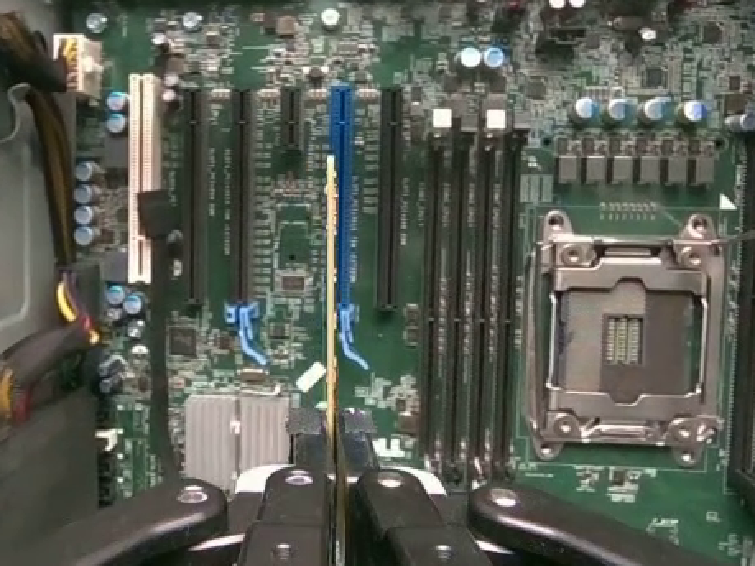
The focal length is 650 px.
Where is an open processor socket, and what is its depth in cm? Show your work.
Location: (627, 331)
Edge pixels: (621, 442), (628, 237)
Size in pixels = sqrt((628 - 621)**2 + (442 - 237)**2) = 205 px
True size ~ 8.4 cm
Depth = focal length * true size / size in pixels = 650 * 8.4 / 205 = 26.6 cm
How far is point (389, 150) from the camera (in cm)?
26.0
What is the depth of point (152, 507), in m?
0.096
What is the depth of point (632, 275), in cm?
25.6
